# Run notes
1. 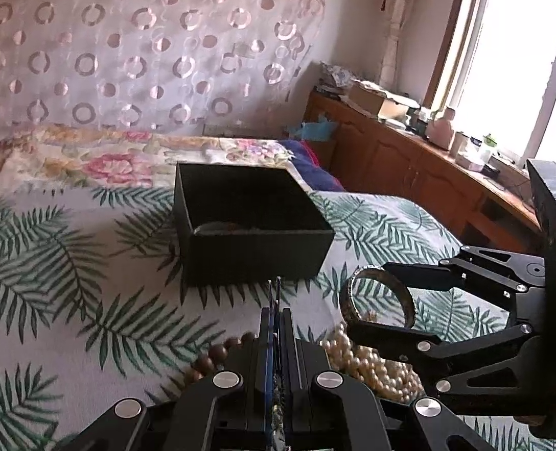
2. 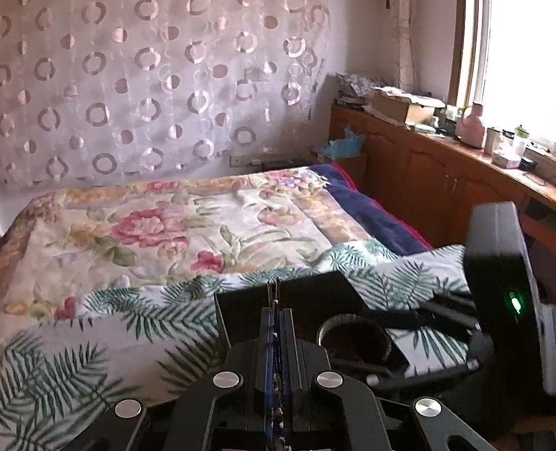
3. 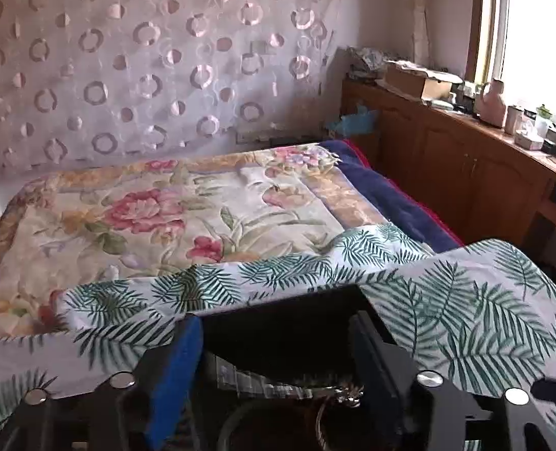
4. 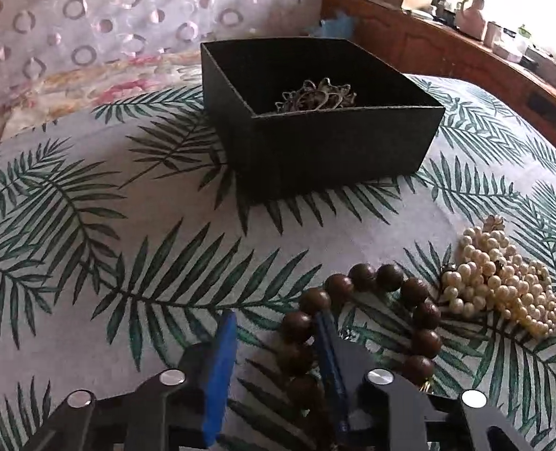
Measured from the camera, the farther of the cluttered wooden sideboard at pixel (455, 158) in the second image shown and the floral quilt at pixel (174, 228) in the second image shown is the cluttered wooden sideboard.
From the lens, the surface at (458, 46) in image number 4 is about 110 centimetres away.
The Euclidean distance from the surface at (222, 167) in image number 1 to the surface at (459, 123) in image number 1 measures 168 centimetres.
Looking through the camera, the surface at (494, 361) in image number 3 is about 21 centimetres away.
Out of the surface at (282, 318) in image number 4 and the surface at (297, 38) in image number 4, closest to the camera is the surface at (282, 318) in image number 4.
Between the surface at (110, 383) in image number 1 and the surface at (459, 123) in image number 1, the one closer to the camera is the surface at (110, 383) in image number 1.
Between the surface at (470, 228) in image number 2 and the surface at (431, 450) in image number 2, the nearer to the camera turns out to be the surface at (431, 450) in image number 2.
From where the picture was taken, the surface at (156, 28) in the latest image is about 152 centimetres away.
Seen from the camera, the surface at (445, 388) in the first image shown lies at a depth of 11 centimetres.
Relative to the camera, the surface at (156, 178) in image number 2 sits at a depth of 194 centimetres.
